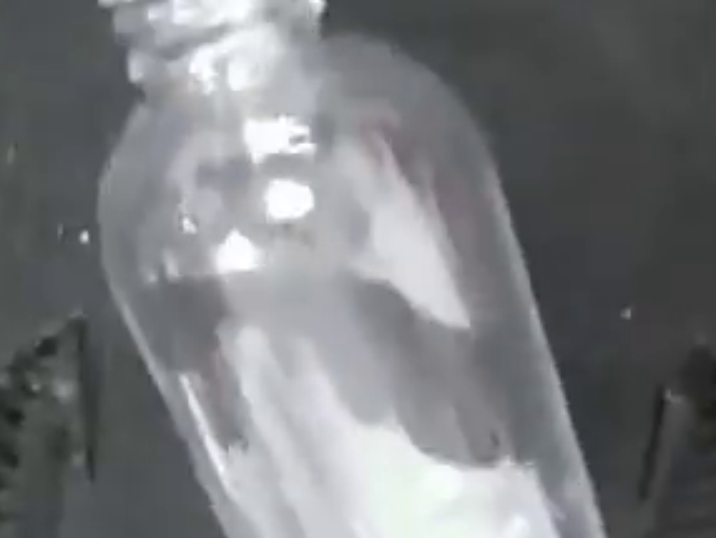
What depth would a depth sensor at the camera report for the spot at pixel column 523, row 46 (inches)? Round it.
Approximately 5 inches.

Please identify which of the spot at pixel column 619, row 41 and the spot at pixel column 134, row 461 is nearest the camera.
The spot at pixel column 619, row 41.

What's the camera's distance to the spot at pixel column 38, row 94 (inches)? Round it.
Approximately 5 inches.

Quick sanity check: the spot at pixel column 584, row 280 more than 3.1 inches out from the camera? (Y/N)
Y.

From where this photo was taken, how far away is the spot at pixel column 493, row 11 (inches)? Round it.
Approximately 5 inches.

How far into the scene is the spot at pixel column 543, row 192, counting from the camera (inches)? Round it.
Approximately 6 inches.

